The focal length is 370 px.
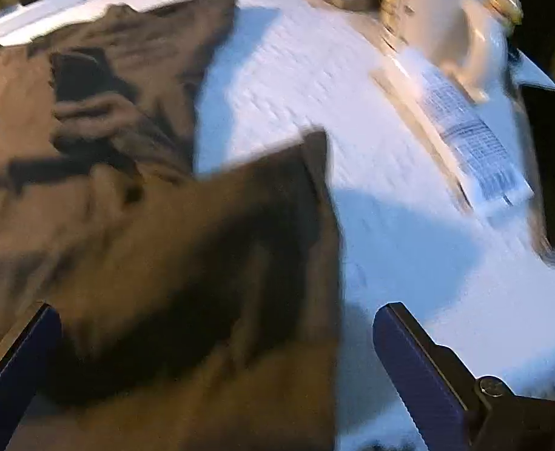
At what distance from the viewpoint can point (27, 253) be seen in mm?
146

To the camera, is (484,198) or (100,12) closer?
(484,198)

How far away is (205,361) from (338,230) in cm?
7.6

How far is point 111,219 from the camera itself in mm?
157

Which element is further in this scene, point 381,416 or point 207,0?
point 207,0

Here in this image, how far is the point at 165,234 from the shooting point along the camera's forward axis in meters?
0.145

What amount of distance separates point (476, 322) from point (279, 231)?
0.100m

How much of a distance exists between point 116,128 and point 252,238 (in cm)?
11.2

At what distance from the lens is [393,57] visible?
22.4 centimetres

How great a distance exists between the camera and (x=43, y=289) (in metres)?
0.140

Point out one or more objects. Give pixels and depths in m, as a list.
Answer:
- shirt (9, 161): 0.200 m
- tube (464, 137): 0.190 m
- cream mug (440, 16): 0.210 m

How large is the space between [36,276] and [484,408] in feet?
0.564

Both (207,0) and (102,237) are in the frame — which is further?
(207,0)

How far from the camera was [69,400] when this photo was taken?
125 millimetres

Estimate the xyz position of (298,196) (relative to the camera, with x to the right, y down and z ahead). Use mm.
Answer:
(9, -12, 156)

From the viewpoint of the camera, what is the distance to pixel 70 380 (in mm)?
126

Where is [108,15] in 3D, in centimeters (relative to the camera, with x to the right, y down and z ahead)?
(-17.7, -22.9, 32.9)

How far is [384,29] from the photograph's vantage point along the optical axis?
0.260m
